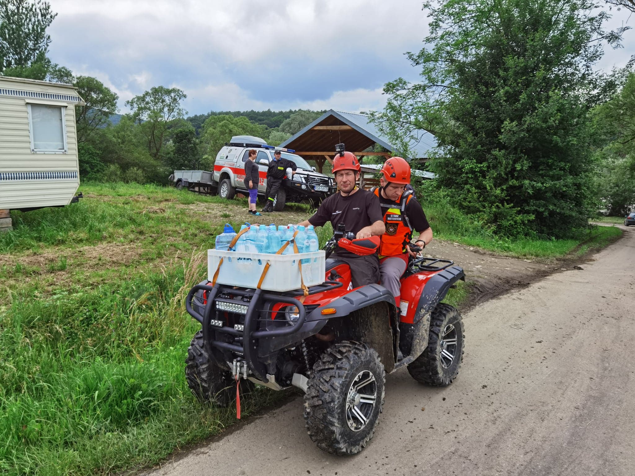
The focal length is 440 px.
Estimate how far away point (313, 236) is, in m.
3.43
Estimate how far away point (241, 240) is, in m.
3.34
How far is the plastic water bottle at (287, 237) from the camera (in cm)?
332.4
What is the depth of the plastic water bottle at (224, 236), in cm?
347.1
